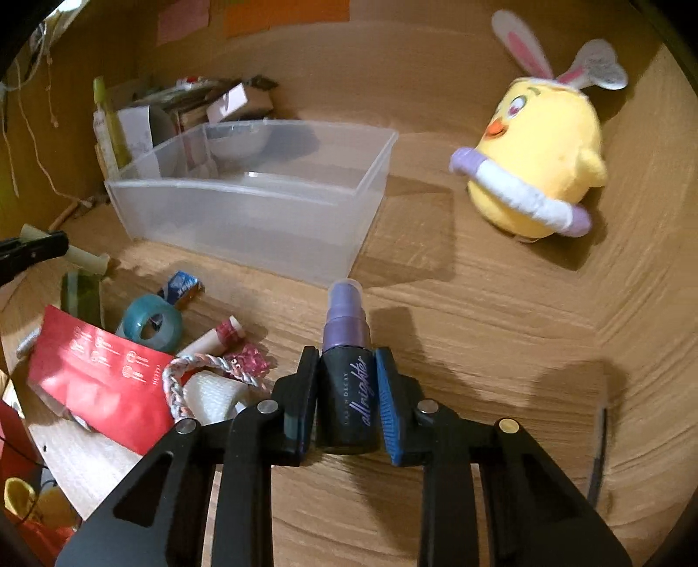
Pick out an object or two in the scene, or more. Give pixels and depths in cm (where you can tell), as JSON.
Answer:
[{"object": "small black spray bottle", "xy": [349, 393], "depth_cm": 9.6}, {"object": "red packet", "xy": [100, 380]}, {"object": "cream tube", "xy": [87, 258]}, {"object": "teal tape roll", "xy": [151, 327], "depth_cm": 14.9}, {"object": "braided cord", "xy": [196, 367]}, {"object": "yellow chick plush", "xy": [537, 162], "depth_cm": 16.0}]

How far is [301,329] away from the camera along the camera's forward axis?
16.8 cm

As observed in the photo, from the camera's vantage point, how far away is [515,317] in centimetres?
17.6

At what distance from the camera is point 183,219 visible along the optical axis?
184 mm

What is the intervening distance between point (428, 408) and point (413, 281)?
0.438ft

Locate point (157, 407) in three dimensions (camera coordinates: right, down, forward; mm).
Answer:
(-87, 55, 95)

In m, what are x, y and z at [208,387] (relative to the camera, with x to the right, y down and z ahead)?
(-0.060, 0.043, 0.103)

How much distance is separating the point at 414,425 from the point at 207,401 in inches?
3.30

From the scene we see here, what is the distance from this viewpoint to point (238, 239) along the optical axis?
18.2 cm

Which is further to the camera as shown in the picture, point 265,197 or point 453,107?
point 453,107

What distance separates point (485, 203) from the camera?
22.2 cm

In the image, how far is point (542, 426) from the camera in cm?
11.8

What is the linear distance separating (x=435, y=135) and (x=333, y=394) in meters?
0.35

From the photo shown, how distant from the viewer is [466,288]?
0.640ft

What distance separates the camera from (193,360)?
11.2 centimetres

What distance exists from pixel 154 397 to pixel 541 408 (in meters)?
0.22

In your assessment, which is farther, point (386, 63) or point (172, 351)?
point (386, 63)

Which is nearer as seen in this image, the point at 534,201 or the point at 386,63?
the point at 534,201
